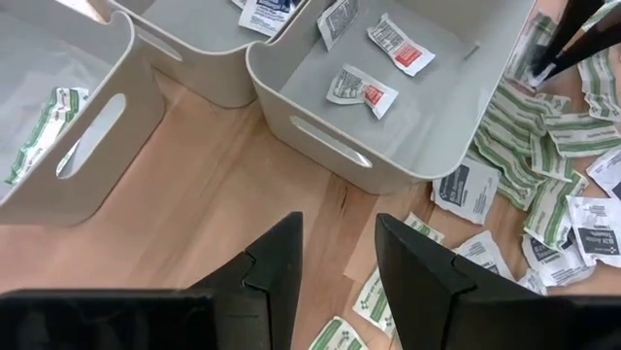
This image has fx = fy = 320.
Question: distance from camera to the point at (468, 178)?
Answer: 0.256 m

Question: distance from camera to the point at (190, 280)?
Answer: 0.217 m

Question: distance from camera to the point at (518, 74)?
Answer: 0.293 m

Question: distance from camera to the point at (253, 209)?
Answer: 0.235 m

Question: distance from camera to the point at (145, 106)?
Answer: 0.215 m

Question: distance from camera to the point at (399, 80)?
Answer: 0.276 m

